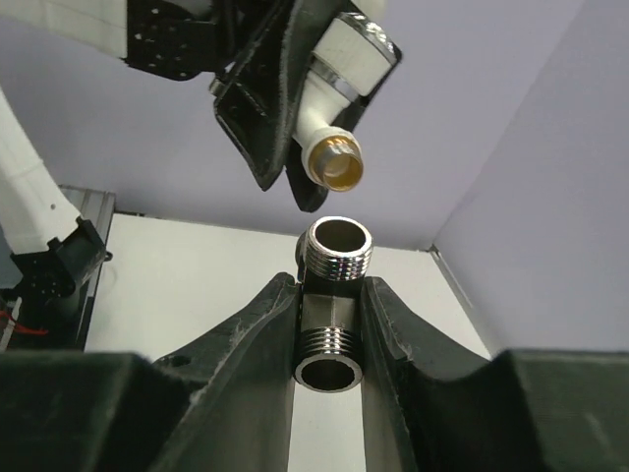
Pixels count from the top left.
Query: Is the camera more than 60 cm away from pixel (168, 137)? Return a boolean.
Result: true
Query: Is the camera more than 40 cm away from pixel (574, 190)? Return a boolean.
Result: true
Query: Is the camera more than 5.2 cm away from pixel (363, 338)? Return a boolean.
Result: true
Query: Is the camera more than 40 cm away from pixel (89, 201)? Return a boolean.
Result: true
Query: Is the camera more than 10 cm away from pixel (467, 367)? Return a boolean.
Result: false
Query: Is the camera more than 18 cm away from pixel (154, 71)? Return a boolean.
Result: true
